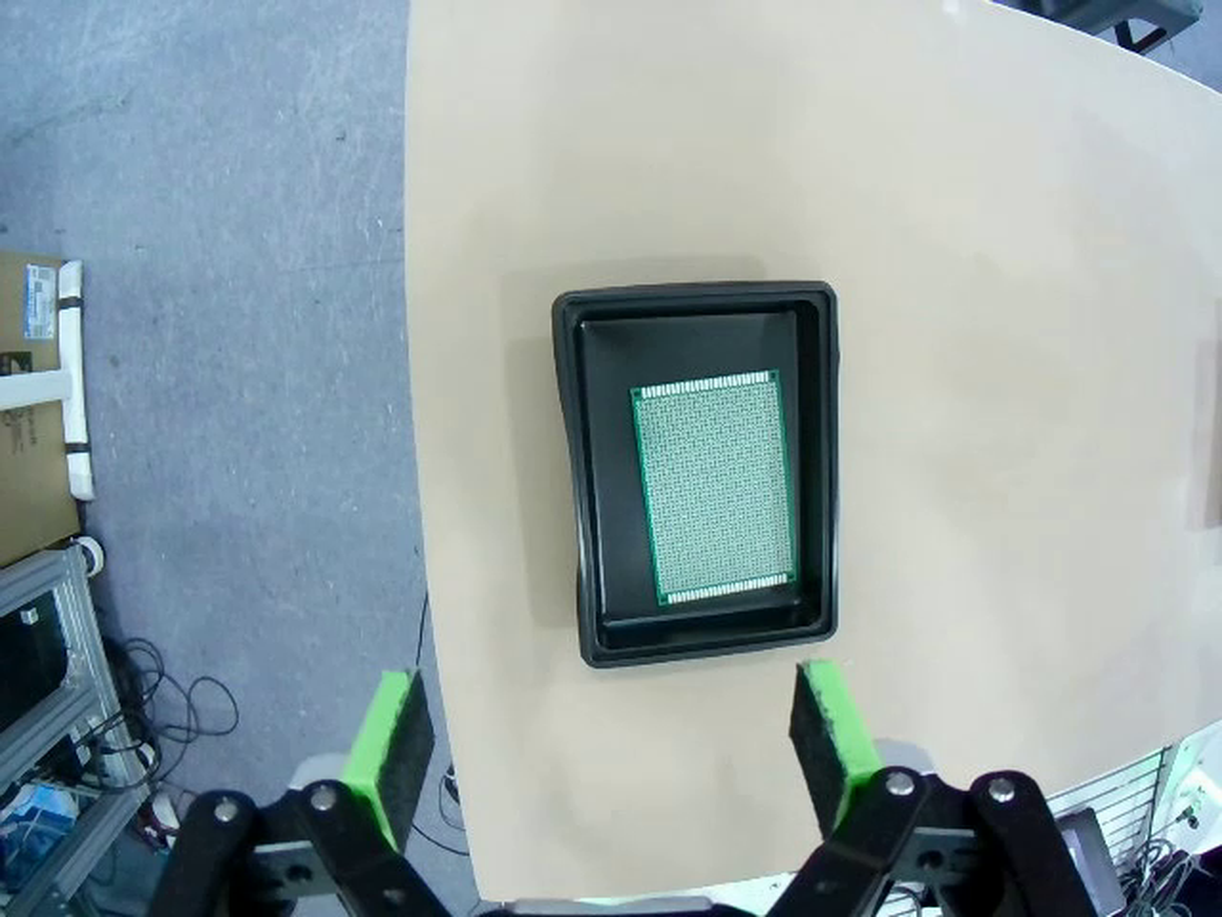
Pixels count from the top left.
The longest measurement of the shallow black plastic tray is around 188 millimetres.
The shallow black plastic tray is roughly 132 millimetres across.
